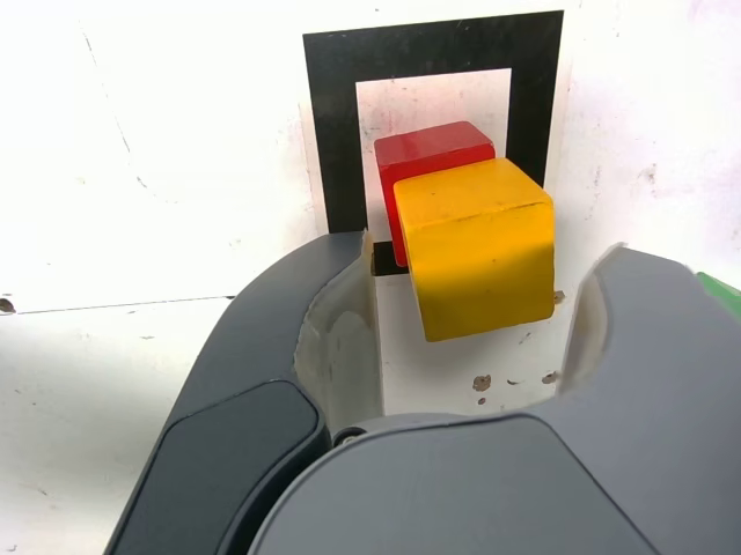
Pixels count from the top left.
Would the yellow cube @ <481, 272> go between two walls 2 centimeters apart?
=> no
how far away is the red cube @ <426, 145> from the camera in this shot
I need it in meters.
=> 0.164 meters
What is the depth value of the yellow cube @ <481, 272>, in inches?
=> 5.0 inches
